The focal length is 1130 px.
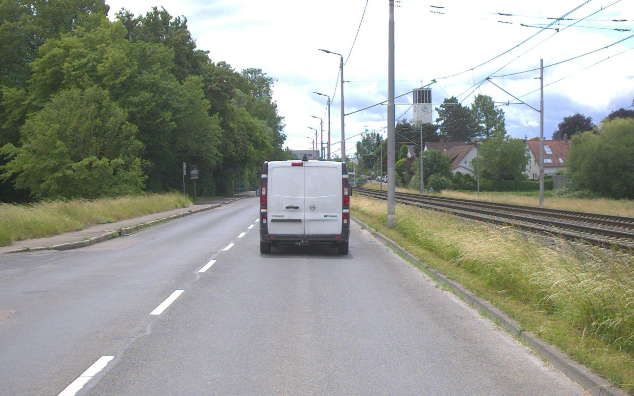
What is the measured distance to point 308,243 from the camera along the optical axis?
22.1m

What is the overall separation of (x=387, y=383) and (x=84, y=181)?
6477cm

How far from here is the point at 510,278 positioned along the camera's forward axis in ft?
46.8

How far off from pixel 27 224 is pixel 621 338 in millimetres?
22909

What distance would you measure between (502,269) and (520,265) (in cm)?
88

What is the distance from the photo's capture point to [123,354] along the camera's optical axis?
32.4 feet

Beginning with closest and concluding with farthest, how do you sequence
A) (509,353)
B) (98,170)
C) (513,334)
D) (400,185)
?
(509,353), (513,334), (400,185), (98,170)

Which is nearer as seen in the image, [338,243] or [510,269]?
[510,269]

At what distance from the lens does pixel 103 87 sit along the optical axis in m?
73.7

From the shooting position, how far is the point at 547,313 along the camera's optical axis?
1263 centimetres

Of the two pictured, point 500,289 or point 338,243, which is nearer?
point 500,289

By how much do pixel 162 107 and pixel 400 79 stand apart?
4854 centimetres

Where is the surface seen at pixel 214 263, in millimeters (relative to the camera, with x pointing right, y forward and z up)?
(-1861, 20879, -1268)

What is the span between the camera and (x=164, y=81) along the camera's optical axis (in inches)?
3142

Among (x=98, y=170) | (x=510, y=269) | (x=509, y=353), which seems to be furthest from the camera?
(x=98, y=170)

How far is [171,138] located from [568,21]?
50857mm

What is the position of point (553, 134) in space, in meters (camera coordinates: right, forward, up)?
(13.80, 65.51, 3.44)

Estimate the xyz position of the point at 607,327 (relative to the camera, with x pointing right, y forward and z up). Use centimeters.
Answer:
(268, 1039, -122)

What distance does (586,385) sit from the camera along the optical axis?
854cm

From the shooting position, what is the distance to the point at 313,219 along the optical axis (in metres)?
22.2

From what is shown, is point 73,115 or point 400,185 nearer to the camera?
point 400,185

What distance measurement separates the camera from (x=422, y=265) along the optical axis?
2095 cm

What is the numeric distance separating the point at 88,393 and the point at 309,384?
1670mm
